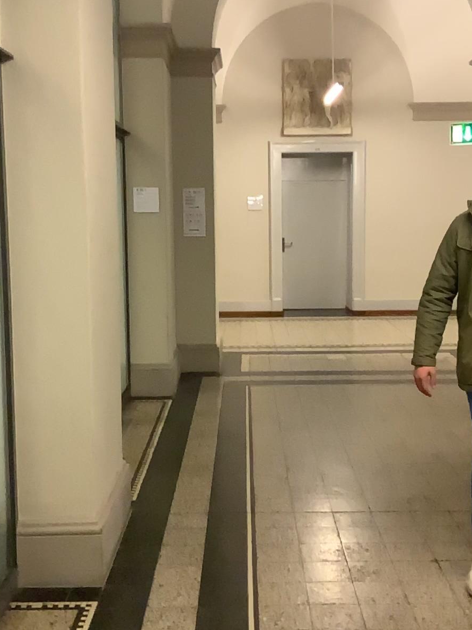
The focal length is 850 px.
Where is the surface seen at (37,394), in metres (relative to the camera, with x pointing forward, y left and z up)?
(3.55, 0.82, -0.33)

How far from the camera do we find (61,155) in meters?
3.52

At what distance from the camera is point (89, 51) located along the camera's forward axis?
360 centimetres

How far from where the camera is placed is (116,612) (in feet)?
11.0

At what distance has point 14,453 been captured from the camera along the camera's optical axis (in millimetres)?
3601

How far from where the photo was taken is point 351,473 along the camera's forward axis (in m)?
4.96

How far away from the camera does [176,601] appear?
3.44 m

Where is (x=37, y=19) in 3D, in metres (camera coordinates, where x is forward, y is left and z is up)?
(3.39, 0.80, 1.19)

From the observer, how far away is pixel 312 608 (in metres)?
3.35

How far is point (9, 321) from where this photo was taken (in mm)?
3476

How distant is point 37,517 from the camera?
11.9 ft

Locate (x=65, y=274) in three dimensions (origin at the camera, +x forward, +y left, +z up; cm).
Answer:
(358, 72, 17)
